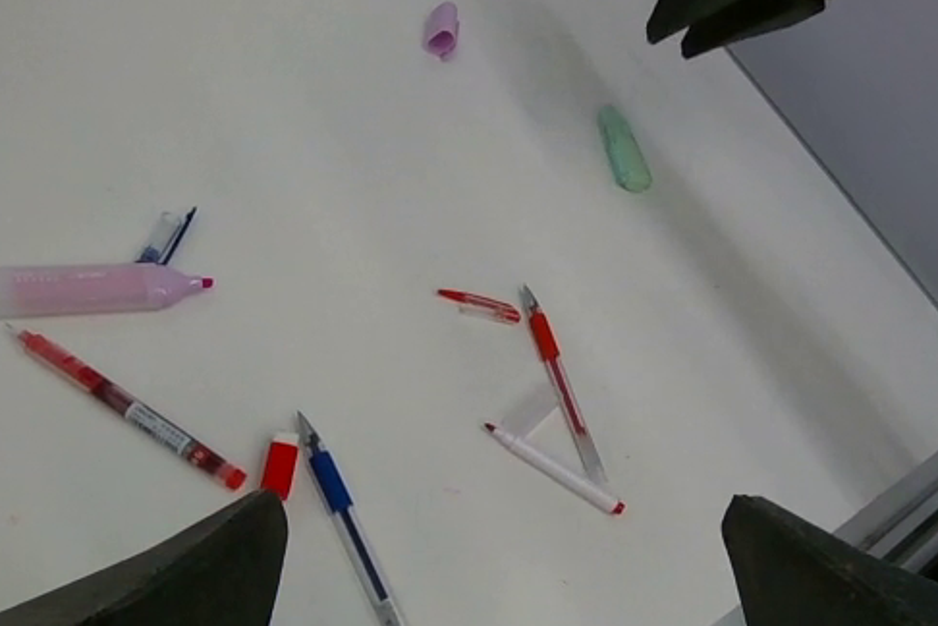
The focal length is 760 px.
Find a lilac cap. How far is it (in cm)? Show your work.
Position in the image: (444, 20)
Edges: (438, 54), (445, 2)
Apparent span = √((445 - 438)² + (54 - 2)²) = 52 px
Real span ≈ 3.8 cm
Distance = focal length × real span / apparent span = 760 × 3.8 / 52 = 55.5 cm
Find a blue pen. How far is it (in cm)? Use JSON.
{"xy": [323, 468], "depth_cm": 35.3}
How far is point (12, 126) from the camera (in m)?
0.380
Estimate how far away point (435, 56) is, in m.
0.548
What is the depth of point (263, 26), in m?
0.490
